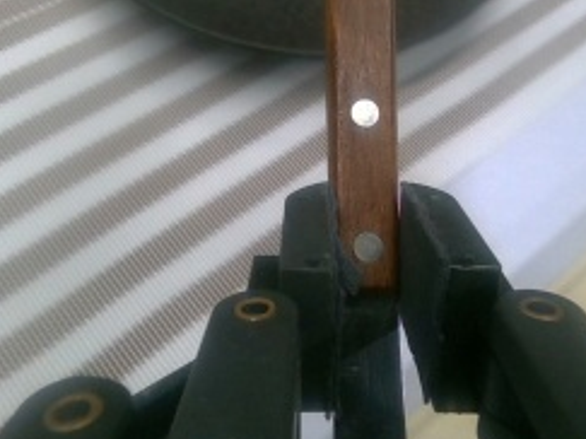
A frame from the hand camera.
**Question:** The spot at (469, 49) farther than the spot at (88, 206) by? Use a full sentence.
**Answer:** The range offset of the spot at (469, 49) beyond the spot at (88, 206) is 5 cm.

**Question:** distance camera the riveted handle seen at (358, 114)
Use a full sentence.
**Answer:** The riveted handle seen at (358, 114) lies at roughly 10 cm from the camera.

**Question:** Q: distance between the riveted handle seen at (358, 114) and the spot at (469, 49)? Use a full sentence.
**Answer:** distance from the riveted handle seen at (358, 114) to the spot at (469, 49) is roughly 17 cm

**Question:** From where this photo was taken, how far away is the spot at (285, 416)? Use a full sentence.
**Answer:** Seen from the camera, the spot at (285, 416) lies at a depth of 5 cm.

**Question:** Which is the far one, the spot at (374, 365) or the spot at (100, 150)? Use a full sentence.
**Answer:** When the spot at (374, 365) and the spot at (100, 150) are compared by camera distance, the farther is the spot at (100, 150).

